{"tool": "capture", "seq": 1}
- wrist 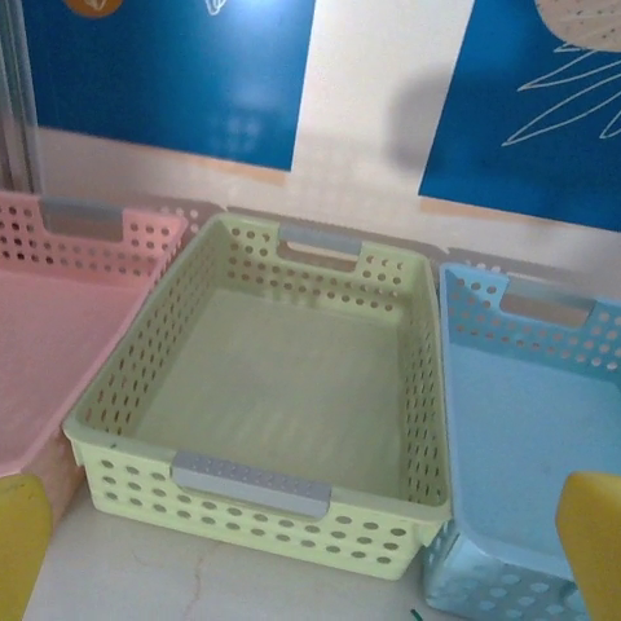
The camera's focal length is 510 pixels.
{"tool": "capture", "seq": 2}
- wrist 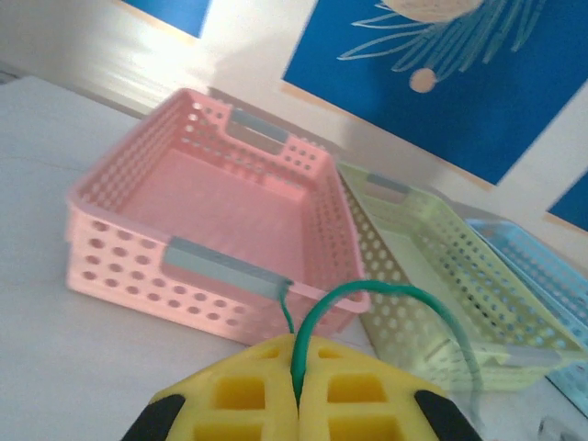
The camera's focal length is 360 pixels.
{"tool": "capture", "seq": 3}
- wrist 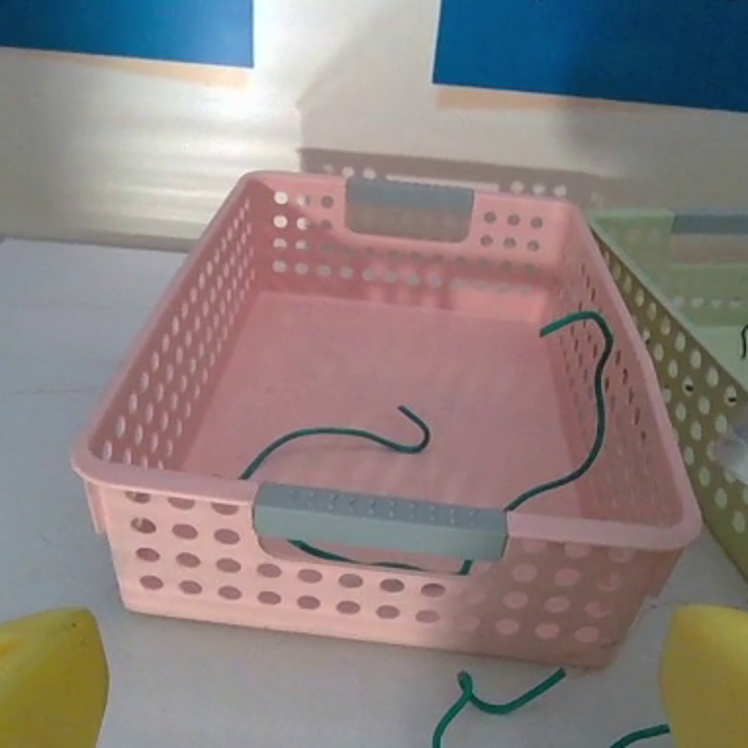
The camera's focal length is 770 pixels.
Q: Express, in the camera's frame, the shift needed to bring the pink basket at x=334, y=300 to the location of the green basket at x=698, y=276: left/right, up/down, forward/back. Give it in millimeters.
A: 237 right, 15 up, 12 back
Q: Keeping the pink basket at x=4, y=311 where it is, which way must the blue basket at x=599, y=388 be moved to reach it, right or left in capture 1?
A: left
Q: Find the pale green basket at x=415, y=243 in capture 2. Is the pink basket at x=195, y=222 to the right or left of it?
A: left
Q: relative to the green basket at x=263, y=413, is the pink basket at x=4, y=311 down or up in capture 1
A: up
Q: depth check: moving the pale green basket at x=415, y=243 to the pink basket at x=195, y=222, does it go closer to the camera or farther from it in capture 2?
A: closer
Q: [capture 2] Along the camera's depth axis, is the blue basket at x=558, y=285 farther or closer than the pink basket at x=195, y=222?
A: farther
